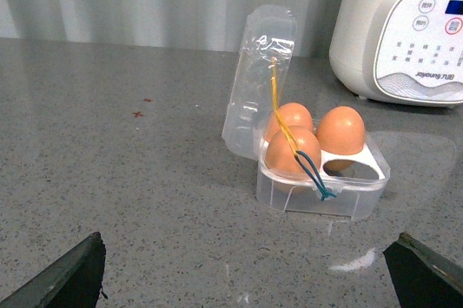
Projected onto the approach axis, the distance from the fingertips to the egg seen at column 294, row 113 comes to 198 millimeters.
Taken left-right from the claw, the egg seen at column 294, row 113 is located 57 millimeters right.
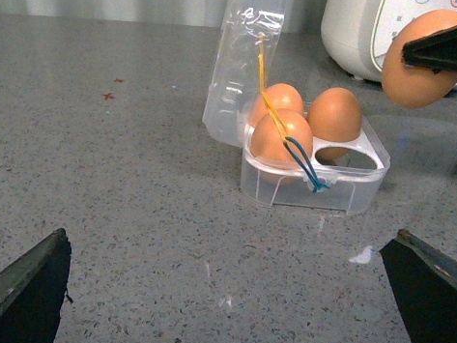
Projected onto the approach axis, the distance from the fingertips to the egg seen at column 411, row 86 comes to 154 millimeters.
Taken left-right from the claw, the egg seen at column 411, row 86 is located 128 millimeters right.
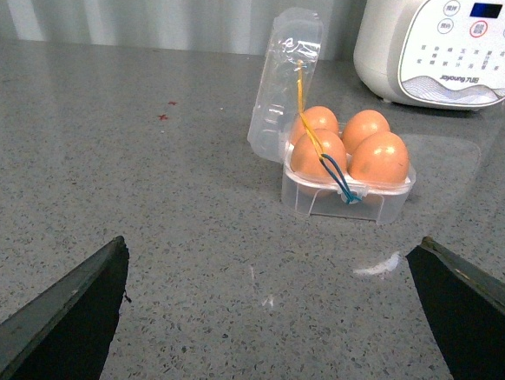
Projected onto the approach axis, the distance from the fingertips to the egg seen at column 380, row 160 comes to 142 millimeters.
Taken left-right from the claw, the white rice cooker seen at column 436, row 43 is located 228 millimeters right.
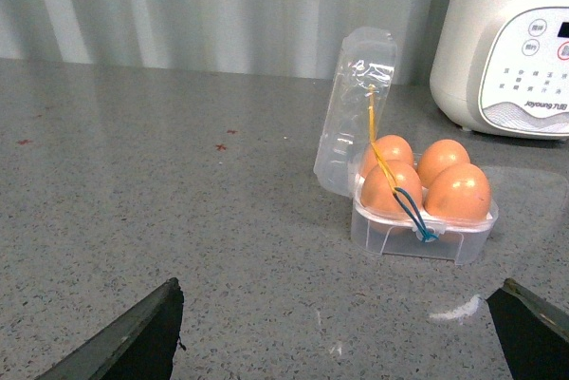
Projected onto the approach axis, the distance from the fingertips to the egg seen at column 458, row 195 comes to 141 millimeters.
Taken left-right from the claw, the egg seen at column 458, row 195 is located 92 millimeters right.
